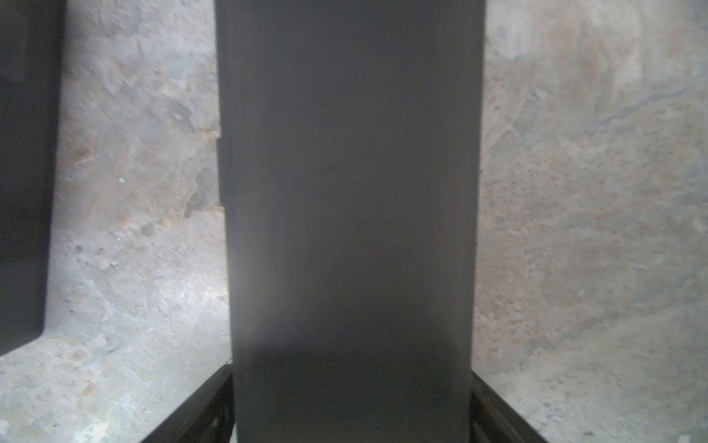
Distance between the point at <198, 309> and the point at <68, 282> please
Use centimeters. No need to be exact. ~5 cm.
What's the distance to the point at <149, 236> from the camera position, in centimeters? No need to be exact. ~9 cm.
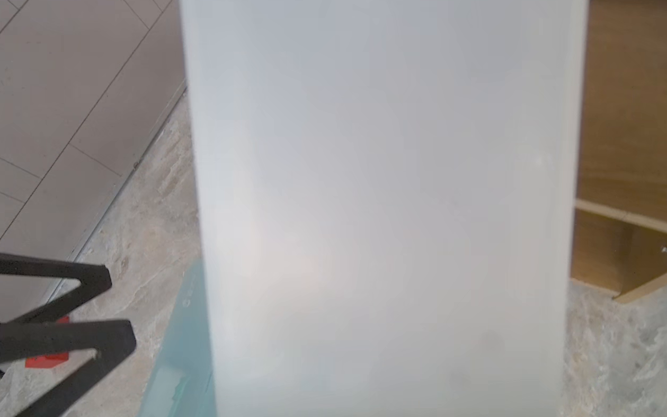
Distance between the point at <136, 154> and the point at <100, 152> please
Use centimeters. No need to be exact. ~7 cm.
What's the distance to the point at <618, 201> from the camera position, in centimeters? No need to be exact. ~21 cm.
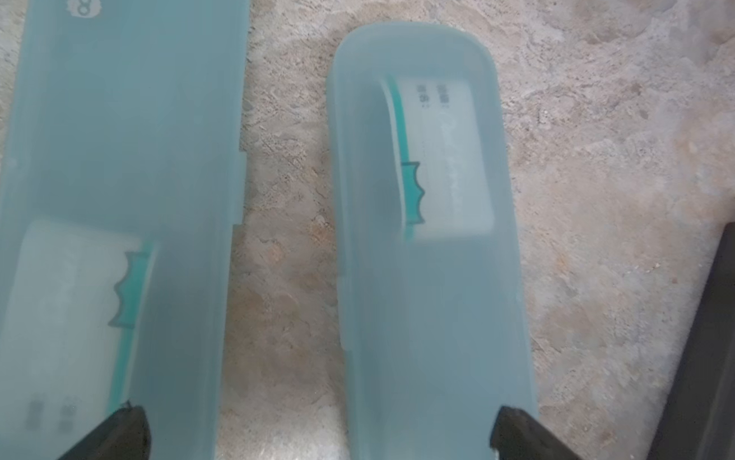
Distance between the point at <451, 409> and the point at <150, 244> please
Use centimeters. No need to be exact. ~12 cm.
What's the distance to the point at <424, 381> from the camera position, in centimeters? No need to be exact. ~14 cm.
